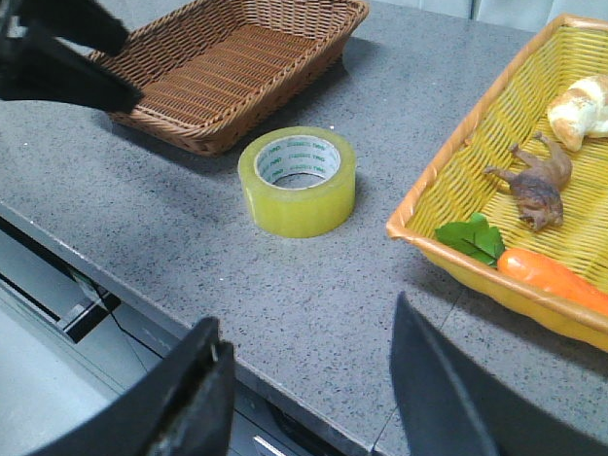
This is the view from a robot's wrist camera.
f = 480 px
which one closer to camera, the point at <77, 387> or the point at <158, 98>?
A. the point at <77, 387> B. the point at <158, 98>
=> B.
Find the depth of the point at <406, 209>.
A. 145cm B. 37cm C. 73cm
=> B.
the depth at the point at <410, 141>?
A. 140cm B. 54cm C. 87cm
=> B.
